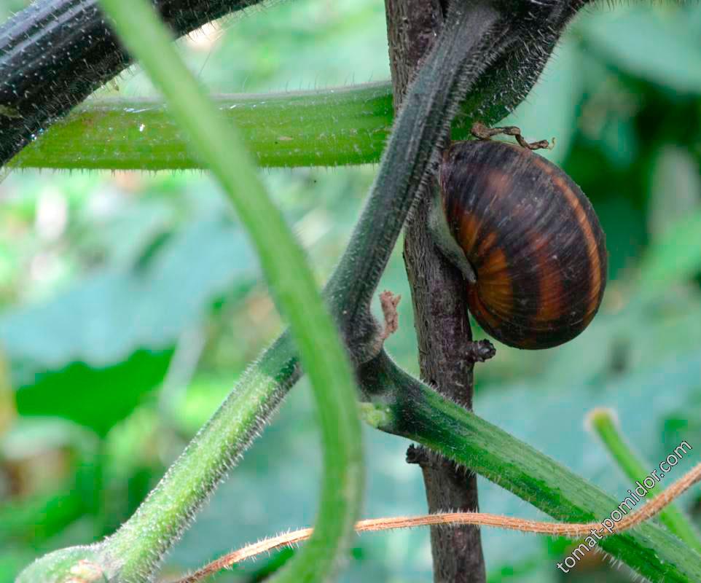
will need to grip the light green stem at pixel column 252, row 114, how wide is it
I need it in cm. Around 1.1 centimetres.
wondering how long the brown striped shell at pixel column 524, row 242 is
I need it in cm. Around 3.2 centimetres.
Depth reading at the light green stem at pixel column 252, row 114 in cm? Around 20.4 centimetres.
